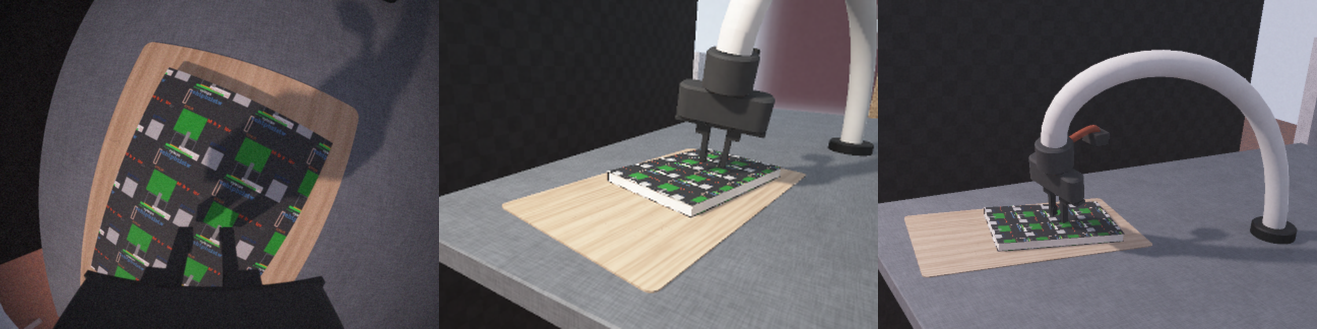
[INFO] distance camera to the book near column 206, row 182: 0.159 m
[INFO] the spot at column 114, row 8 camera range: 0.193 m
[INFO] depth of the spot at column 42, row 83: 0.342 m
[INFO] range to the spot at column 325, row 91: 0.164 m
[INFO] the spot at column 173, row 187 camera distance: 0.163 m
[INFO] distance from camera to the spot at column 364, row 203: 0.160 m
